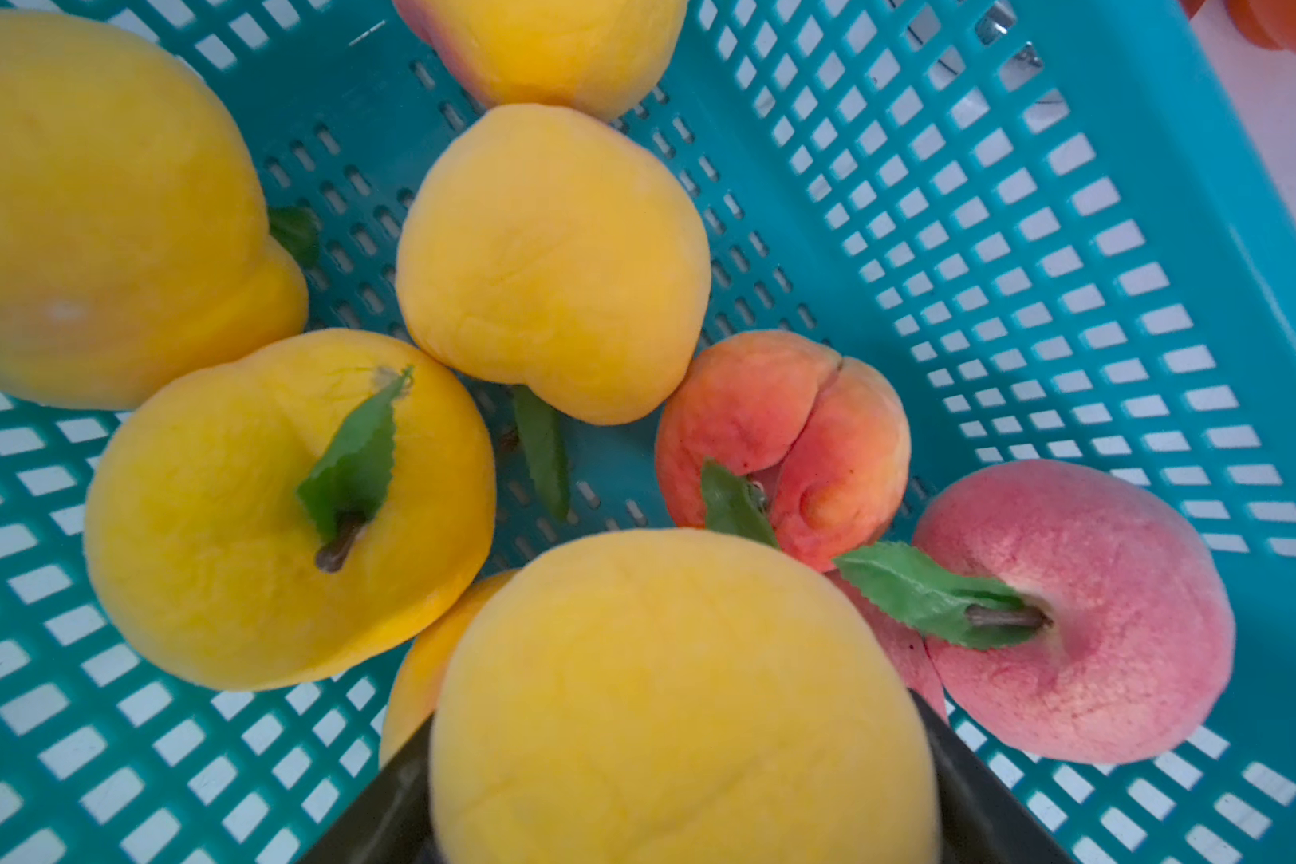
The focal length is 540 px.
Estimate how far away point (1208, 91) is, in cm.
10.5
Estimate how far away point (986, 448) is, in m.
0.190
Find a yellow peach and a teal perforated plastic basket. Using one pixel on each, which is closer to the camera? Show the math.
Yellow peach: at (552, 262), depth ≈ 11.1 cm
Teal perforated plastic basket: at (940, 123), depth ≈ 14.1 cm
Comparison: 11.1 < 14.1
Closer: yellow peach
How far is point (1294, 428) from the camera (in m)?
0.117
